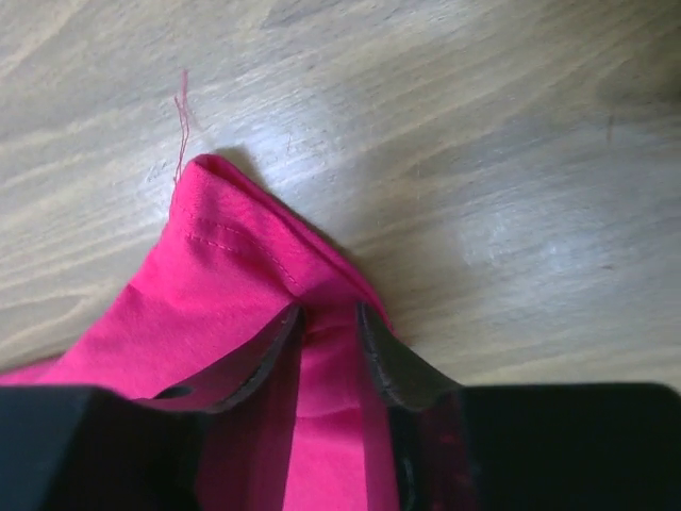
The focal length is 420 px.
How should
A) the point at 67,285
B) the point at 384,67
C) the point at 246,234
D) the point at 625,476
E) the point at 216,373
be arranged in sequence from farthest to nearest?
the point at 67,285
the point at 246,234
the point at 384,67
the point at 216,373
the point at 625,476

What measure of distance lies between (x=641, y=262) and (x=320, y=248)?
106mm

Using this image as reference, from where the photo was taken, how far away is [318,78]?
0.435 ft

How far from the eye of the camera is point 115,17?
0.446ft

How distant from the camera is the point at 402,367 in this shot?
3.43 inches

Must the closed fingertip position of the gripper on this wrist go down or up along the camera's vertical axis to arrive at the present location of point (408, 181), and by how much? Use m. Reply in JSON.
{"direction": "up", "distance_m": 0.045}

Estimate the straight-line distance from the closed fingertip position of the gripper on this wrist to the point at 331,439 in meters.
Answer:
0.057

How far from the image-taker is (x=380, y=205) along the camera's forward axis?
143mm

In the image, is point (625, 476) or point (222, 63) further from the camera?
point (222, 63)

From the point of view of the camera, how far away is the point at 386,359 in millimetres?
92

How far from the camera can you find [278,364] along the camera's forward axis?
0.098m

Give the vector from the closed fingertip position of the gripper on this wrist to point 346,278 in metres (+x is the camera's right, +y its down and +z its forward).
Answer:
(0.007, -0.012, 0.001)

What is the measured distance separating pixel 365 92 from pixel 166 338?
0.122 m

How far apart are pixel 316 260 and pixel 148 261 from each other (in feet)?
0.220

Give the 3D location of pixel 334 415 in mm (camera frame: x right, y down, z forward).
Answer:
(-3, 63, 169)

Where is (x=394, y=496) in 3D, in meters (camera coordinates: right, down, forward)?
(0.008, 0.036, 0.063)

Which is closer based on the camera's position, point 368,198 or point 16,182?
point 368,198

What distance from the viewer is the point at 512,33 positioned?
0.393 feet

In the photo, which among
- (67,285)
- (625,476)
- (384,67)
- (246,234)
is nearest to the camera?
(625,476)

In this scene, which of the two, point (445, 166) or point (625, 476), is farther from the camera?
point (445, 166)

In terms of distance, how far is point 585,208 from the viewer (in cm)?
13.3

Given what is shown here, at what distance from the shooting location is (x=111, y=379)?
184 mm

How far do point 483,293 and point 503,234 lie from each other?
0.022m

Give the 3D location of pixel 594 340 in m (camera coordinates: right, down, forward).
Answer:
(0.089, 0.029, 0.147)

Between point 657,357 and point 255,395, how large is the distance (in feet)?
0.473

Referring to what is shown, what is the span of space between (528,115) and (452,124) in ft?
0.073

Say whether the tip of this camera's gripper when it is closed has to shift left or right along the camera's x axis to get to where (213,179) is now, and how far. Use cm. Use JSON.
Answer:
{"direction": "left", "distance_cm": 3.9}
